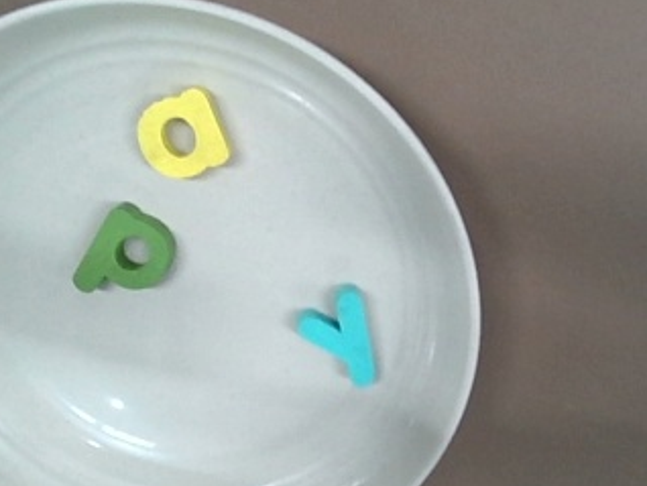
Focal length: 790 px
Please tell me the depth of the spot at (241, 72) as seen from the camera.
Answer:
231 millimetres.
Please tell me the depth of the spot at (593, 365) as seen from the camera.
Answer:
265 millimetres.
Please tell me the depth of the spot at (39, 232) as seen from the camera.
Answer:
257 millimetres.
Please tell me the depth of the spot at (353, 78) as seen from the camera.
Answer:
214 millimetres.
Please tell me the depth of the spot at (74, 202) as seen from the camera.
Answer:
254 millimetres.
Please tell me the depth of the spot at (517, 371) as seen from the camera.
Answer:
267 millimetres.
